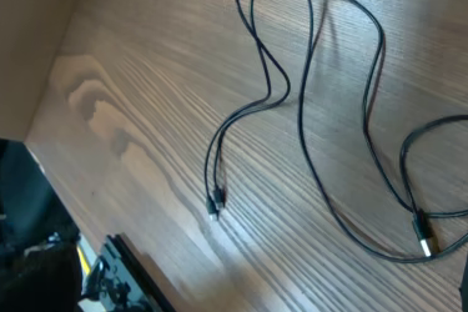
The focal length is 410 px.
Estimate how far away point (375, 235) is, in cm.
34.5
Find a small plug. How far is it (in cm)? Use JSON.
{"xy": [423, 230], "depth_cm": 31.4}
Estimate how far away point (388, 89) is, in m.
0.360
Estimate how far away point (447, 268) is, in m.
0.307
